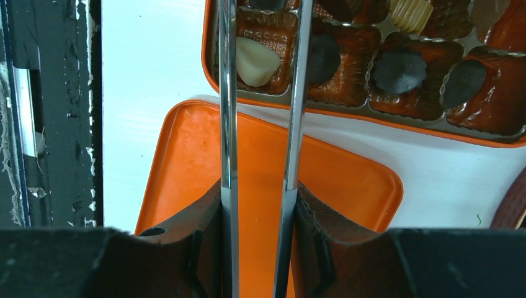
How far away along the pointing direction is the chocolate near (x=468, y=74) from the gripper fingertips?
Roughly 5.2 cm
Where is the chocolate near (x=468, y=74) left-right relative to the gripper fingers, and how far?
12.4 cm right
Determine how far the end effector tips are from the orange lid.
Roughly 9.2 cm
